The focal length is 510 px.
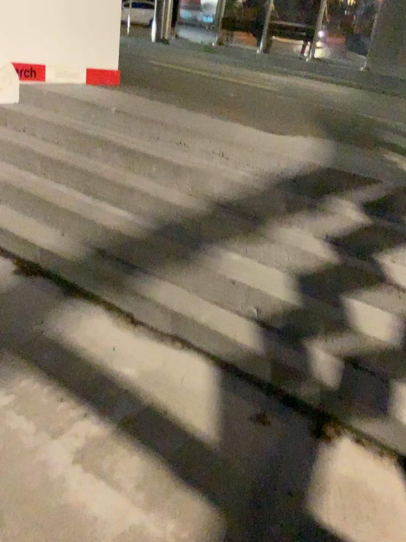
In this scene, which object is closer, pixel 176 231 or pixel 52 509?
pixel 52 509

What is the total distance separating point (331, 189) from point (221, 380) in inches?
55.2

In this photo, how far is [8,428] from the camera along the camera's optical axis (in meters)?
1.92

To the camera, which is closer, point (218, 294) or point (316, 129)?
point (218, 294)

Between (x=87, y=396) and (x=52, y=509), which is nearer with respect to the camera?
(x=52, y=509)

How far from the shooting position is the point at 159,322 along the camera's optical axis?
2625 mm

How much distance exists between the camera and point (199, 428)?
2.08m

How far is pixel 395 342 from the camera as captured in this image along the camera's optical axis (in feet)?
7.54

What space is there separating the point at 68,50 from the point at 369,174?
3.15m

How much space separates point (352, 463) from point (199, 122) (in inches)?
106

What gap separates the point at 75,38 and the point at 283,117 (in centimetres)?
209

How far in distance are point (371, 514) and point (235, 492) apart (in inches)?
19.4

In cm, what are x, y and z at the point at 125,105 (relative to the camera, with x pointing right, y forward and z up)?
(-65, 427, 139)

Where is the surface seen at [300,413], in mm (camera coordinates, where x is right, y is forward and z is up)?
(425, 2203, -624)

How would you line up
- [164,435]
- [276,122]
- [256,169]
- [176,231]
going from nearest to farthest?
1. [164,435]
2. [176,231]
3. [256,169]
4. [276,122]

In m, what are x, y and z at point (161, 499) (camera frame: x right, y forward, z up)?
(-0.14, 1.72, -0.78)

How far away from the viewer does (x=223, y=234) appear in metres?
2.95

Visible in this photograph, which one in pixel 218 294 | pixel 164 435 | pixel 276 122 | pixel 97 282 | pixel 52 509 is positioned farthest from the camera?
pixel 276 122

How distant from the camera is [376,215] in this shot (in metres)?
2.82

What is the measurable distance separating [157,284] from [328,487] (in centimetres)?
135

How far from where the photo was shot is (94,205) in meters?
3.32

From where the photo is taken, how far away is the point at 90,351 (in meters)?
2.43

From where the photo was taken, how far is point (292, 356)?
2.32 meters
